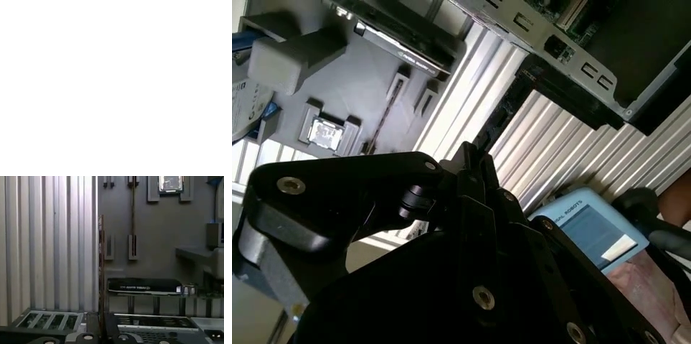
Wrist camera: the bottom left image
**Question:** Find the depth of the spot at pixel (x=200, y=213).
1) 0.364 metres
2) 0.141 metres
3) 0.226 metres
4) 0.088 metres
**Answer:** 1)

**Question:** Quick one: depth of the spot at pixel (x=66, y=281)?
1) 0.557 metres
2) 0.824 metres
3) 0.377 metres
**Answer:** 3)

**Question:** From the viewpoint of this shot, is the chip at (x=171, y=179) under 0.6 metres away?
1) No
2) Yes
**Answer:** 2)

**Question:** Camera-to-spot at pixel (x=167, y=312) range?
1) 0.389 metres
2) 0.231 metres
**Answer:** 1)

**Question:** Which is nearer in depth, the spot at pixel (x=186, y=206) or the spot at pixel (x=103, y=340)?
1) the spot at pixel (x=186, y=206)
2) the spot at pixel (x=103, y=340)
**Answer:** 2)

